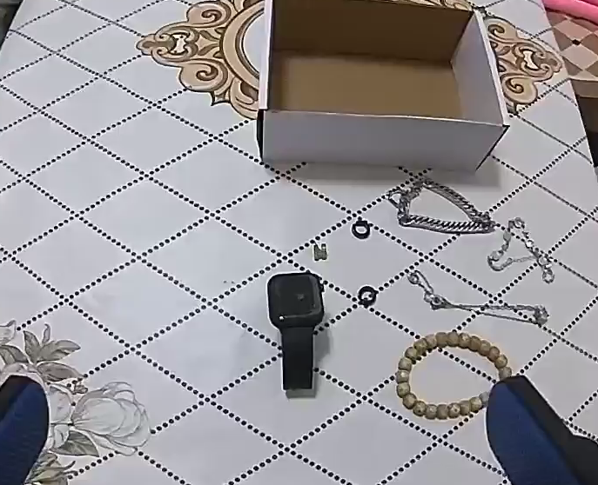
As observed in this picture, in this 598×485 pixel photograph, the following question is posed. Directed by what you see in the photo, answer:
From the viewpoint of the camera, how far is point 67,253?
379mm

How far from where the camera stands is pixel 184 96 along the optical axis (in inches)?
17.21

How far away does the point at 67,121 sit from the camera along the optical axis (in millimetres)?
421

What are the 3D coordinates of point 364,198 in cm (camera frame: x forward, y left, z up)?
(41.4, -5.1, 3.4)

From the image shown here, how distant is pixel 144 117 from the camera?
42.7 cm

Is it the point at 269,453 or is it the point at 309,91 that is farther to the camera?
the point at 309,91

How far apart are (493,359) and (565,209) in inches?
6.06

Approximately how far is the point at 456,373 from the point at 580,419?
0.12 m

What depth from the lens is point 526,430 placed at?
0.10 m

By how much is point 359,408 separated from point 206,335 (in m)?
0.12

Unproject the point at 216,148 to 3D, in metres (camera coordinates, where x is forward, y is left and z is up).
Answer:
(0.421, 0.066, 0.076)

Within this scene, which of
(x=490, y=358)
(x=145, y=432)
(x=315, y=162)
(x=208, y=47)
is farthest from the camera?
(x=208, y=47)

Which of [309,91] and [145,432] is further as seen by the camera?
[309,91]

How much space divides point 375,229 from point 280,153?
93 mm

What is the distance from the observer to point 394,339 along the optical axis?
376 millimetres

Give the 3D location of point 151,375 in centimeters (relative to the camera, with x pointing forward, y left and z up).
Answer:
(35.3, 10.1, -9.3)

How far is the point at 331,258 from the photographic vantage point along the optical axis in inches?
15.51

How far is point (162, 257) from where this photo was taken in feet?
1.26

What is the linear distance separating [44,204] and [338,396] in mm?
269

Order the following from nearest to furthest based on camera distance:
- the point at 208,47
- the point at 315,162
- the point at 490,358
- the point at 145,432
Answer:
the point at 145,432
the point at 490,358
the point at 315,162
the point at 208,47

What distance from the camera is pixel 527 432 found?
0.311 feet

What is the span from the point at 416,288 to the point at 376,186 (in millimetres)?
87
